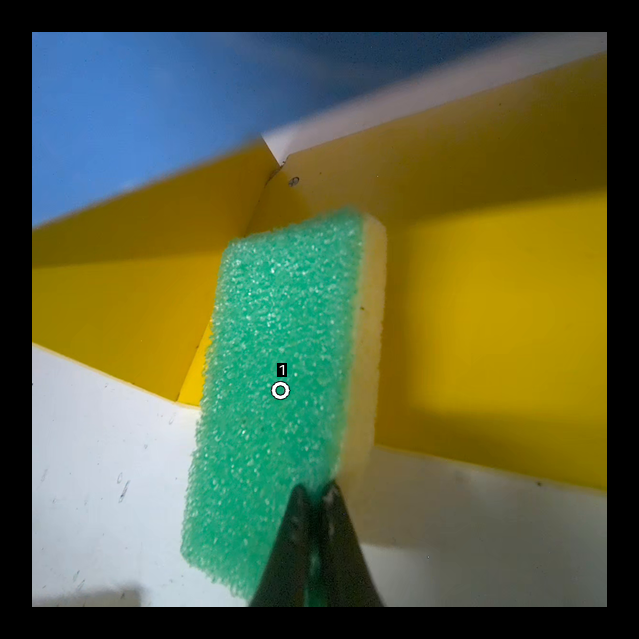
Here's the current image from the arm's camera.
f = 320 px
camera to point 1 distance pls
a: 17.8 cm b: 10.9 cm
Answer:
b
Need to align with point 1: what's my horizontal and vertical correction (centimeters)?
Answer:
1.1 cm left, 1.7 cm up
